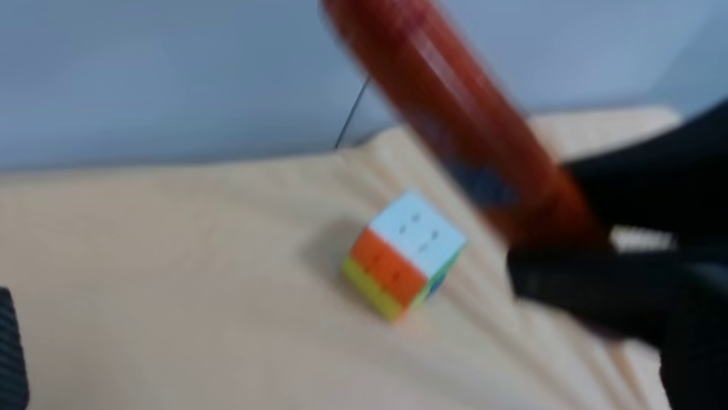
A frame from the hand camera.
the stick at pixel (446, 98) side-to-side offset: 3.2 centimetres right.
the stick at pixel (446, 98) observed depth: 21.5 centimetres.
